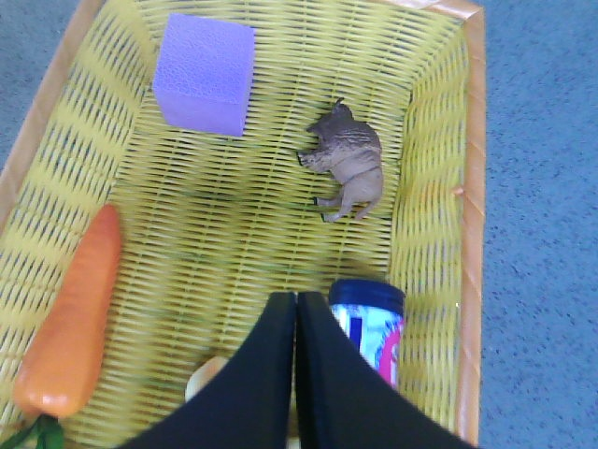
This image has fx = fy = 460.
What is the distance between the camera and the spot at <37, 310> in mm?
About 291 millimetres from the camera.
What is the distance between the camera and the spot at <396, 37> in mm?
About 364 millimetres from the camera.
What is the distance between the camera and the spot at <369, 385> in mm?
About 70 millimetres from the camera.
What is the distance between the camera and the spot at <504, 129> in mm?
About 383 millimetres from the camera.
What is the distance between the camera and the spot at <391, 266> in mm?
About 330 millimetres from the camera.
